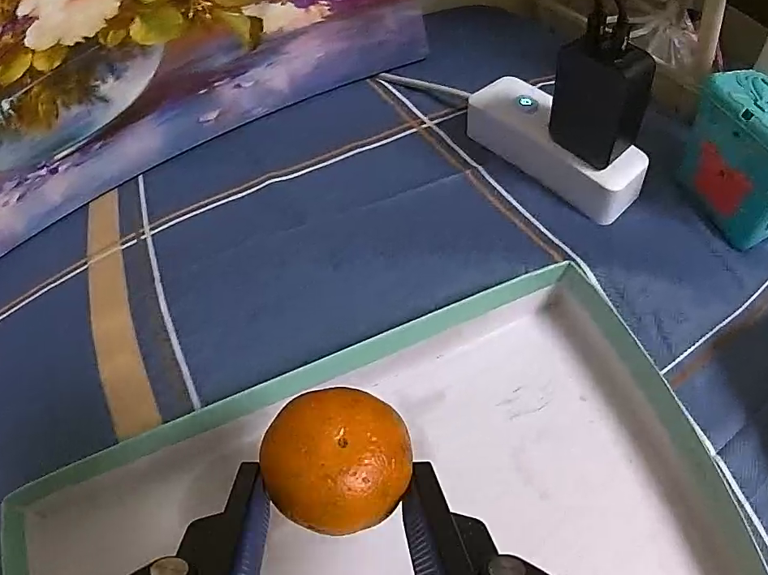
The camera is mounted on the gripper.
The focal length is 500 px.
If the frame stays fixed, which way must the picture move to put the power strip in the centre, right or left?
Answer: Left
Suppose a robot must pull the power strip, not push it, so it ends up further off-centre in the image. Which side of the power strip should the gripper hold, right or left?
Answer: Right
Raising the minimum range of a depth filter until one of the power strip or the orange at pixel [334, 452] is dropped, which goes first?
Answer: The orange
Would a line sliding down from the top of the photo reach the power strip before the orange at pixel [334, 452]?
Answer: Yes
Taking image rows numbered from the bottom, is the row of the power strip minus the row of the orange at pixel [334, 452] positive or negative?
Answer: Positive
